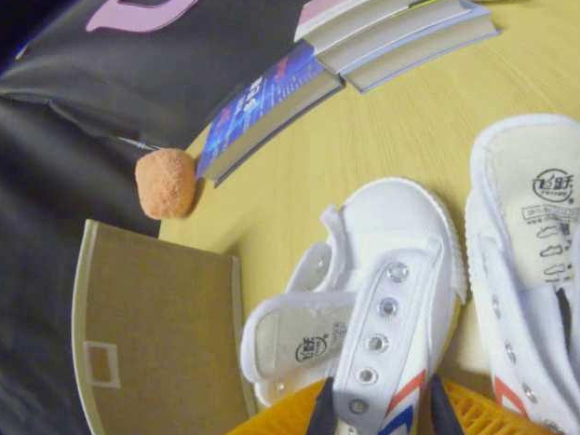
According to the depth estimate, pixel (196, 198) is 0.54 meters from the camera.
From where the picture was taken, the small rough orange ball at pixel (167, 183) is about 0.49 meters away.
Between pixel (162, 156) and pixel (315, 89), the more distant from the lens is pixel (162, 156).
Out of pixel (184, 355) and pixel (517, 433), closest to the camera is pixel (517, 433).
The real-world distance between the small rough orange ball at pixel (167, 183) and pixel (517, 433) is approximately 0.54 meters.
